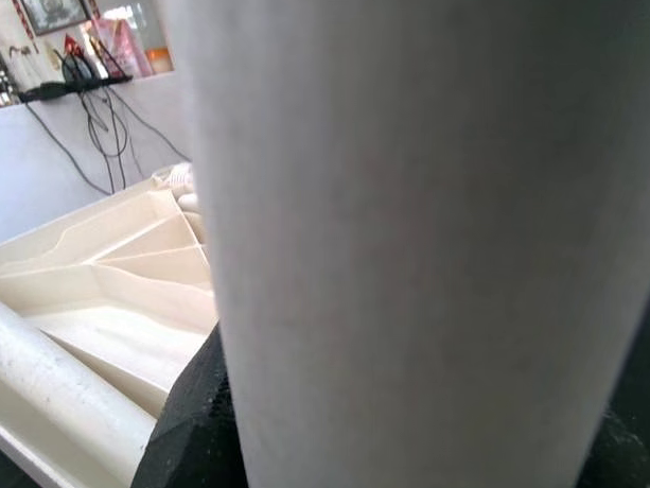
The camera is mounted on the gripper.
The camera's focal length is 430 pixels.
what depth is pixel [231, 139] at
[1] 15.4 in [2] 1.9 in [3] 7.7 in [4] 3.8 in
[2]
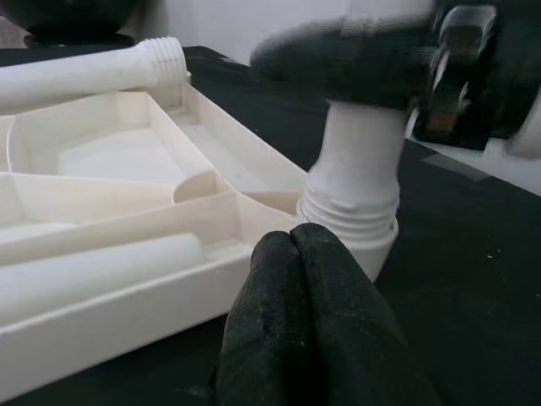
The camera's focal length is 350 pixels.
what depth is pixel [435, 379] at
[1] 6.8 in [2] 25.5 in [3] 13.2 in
[1]
